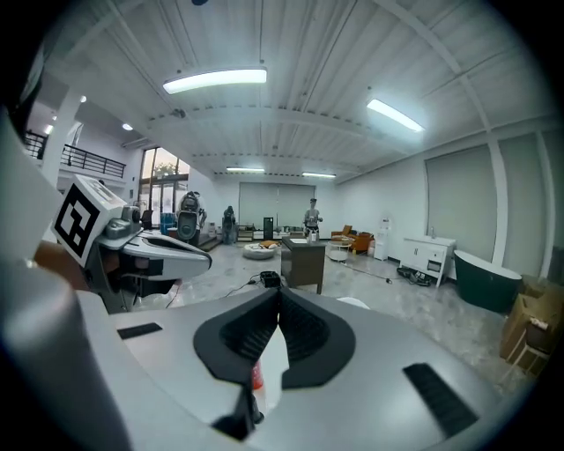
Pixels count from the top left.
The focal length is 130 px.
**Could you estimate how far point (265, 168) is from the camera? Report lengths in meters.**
4.771m

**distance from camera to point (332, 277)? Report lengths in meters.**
2.402m

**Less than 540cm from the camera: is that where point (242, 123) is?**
Yes

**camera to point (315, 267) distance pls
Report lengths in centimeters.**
172.7cm

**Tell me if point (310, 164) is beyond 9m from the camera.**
No

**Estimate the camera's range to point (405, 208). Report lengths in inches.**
104.2in

